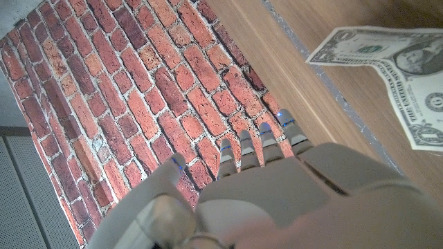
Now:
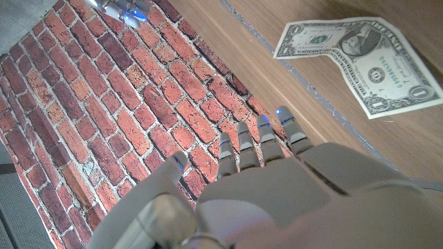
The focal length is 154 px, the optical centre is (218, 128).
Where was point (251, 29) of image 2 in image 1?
[280, 21]
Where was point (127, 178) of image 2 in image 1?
[133, 159]
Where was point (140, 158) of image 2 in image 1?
[148, 141]
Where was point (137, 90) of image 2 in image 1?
[149, 72]
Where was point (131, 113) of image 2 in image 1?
[142, 95]
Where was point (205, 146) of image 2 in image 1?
[213, 138]
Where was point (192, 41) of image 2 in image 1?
[210, 25]
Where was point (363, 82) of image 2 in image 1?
[416, 107]
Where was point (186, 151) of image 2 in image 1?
[193, 141]
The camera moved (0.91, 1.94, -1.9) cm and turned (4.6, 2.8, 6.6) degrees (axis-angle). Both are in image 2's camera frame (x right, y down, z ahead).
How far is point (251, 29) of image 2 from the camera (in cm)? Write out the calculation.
Same point in image 1: (280, 21)
Lens distortion: small, but non-square pixels can throw off triangulation
Estimated depth ≈ 28.5 cm
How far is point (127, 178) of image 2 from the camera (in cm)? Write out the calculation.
Same point in image 1: (133, 159)
Lens distortion: small
With the camera's turn undone = (133, 159) rotated by (-4.6, -2.8, -6.6) degrees = (126, 184)
Disparity in y = 184 - 178 = 6 px, too small to triangulate
Estimated depth ≈ 54.1 cm
